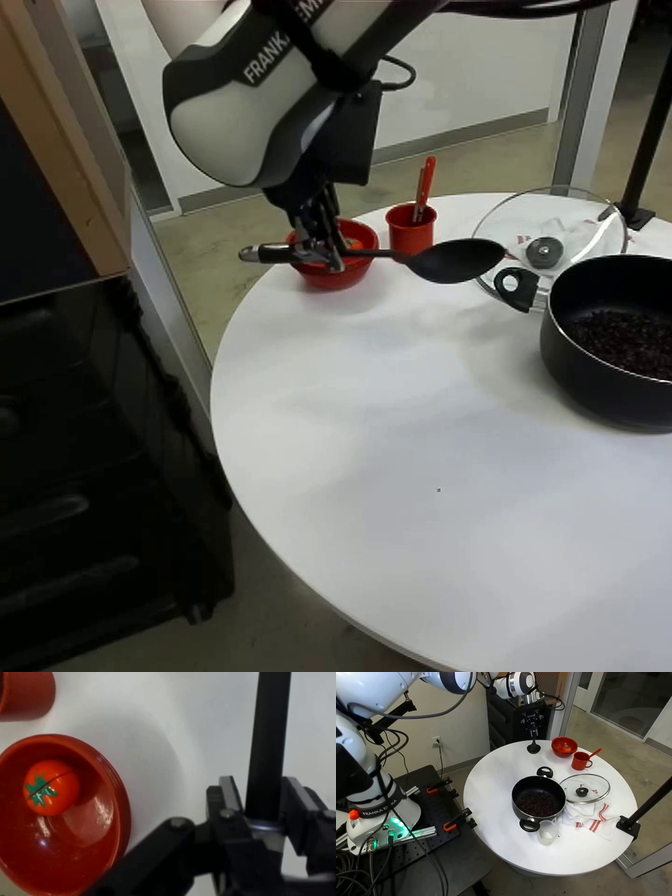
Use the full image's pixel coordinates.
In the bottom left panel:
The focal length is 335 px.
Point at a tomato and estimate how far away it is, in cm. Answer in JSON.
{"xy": [52, 787], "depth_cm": 32.1}
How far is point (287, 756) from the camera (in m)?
0.330
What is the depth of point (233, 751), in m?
0.345
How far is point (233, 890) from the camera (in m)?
0.090
